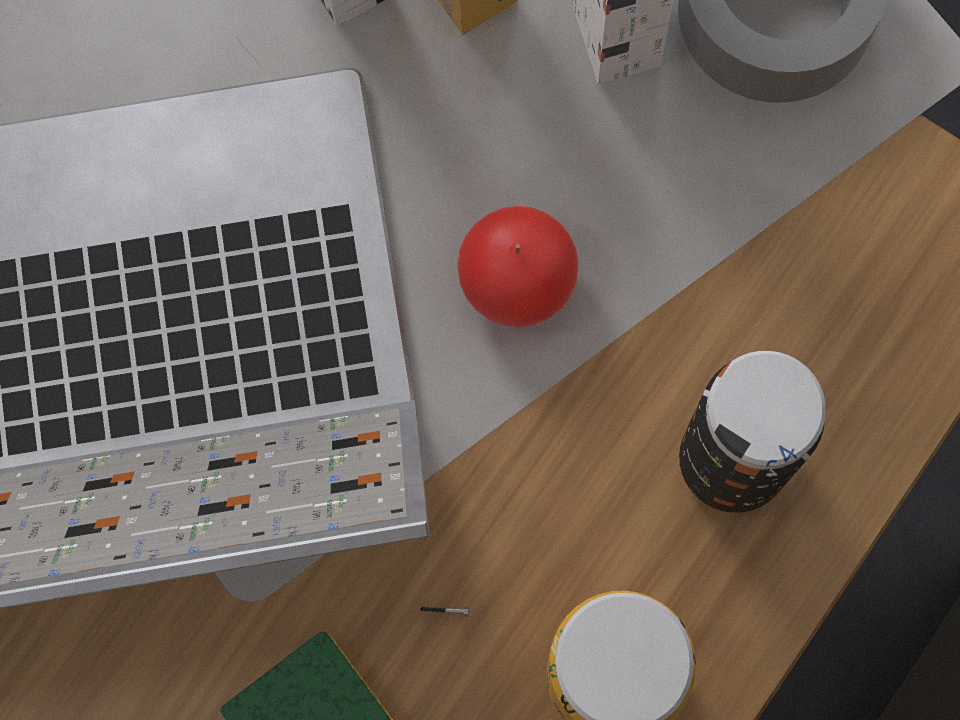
[request] Pick the farther one: the jar @ (621, 660) or the laptop @ (199, 340).
[reply] the laptop
[request] Please tell me the depth of the bolt @ (447, 610) as seen from the camera. (Unit: millimetres)
[reply] approx. 1031 mm
[request] How far does the surface at (571, 252) lie from the point of view of this shot? (Unit: millimetres)
[reply] approx. 1030 mm
[request] Please give distance of the laptop @ (199, 340) from the jar @ (621, 660). (Unit: millimetres)
[reply] approx. 313 mm
